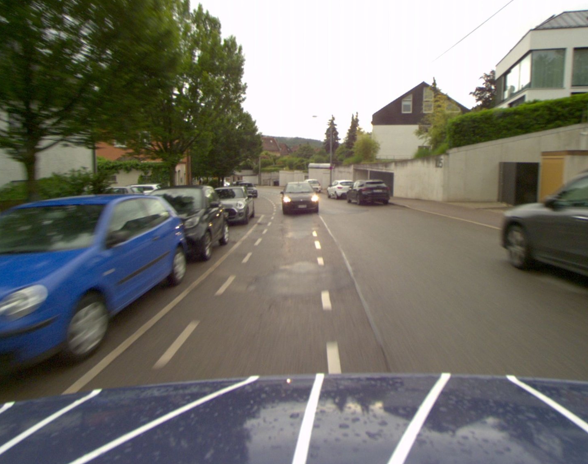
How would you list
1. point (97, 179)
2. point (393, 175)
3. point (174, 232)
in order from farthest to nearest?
point (393, 175)
point (97, 179)
point (174, 232)

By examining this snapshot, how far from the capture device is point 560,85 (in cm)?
2266

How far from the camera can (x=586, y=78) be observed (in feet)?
72.7

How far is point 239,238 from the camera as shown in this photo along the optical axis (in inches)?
448

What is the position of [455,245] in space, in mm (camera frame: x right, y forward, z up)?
(3937, 8798, -324)

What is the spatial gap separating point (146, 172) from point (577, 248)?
1047 inches

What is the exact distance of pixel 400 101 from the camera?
42.9m

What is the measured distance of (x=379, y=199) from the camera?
20.1 metres

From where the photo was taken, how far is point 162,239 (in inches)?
218

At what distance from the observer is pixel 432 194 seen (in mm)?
21142

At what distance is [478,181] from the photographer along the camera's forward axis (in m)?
19.1

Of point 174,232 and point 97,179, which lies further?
point 97,179

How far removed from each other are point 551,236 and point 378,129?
138ft

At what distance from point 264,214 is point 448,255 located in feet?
39.0

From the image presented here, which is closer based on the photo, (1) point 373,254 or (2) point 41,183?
(1) point 373,254

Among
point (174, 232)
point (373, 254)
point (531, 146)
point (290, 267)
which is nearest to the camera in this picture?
point (174, 232)

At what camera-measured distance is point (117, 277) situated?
427 cm

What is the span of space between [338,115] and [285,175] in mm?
21044

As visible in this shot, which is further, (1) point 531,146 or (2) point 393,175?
(2) point 393,175

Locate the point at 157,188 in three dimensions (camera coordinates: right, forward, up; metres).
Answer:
(-8.86, 25.09, 2.98)

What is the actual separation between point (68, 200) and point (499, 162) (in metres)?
19.6

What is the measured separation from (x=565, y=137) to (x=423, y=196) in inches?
313

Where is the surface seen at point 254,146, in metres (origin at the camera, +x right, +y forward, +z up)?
(-3.81, 36.62, 8.55)
